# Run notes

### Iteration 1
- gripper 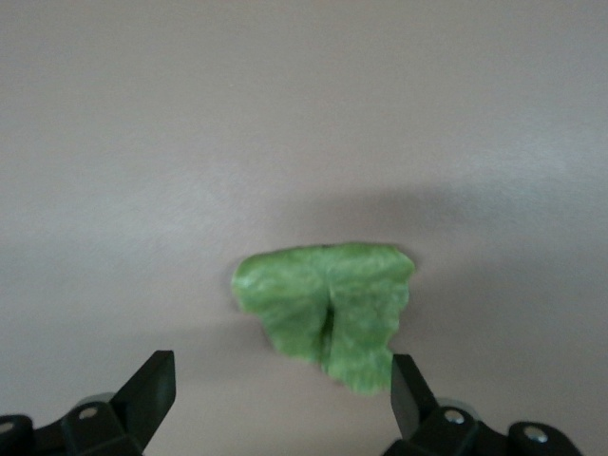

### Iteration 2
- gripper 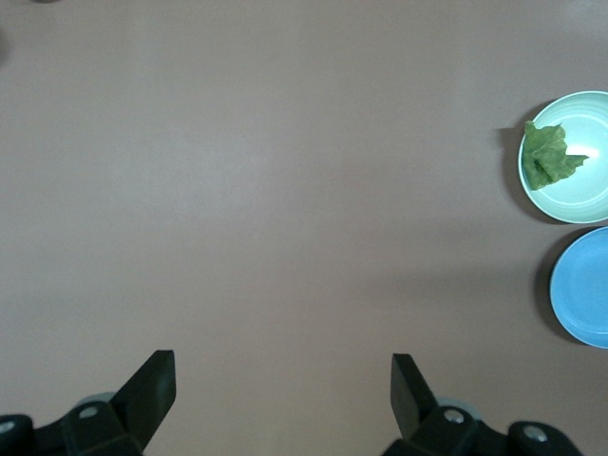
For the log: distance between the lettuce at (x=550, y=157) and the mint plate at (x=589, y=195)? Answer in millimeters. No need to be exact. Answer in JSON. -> {"answer_mm": 102}
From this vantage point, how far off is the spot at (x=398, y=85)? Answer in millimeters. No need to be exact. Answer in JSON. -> {"answer_mm": 582}
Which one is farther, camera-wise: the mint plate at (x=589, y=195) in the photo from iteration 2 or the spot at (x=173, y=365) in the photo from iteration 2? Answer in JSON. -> {"answer": "mint plate at (x=589, y=195) in the photo from iteration 2"}
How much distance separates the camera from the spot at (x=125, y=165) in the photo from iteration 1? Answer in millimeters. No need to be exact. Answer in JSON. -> {"answer_mm": 253}
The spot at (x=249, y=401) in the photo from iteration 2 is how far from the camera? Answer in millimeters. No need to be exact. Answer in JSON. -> {"answer_mm": 647}
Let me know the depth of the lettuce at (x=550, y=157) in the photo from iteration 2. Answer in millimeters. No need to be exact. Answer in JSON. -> {"answer_mm": 550}
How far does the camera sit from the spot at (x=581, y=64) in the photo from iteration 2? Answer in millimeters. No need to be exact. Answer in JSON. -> {"answer_mm": 566}
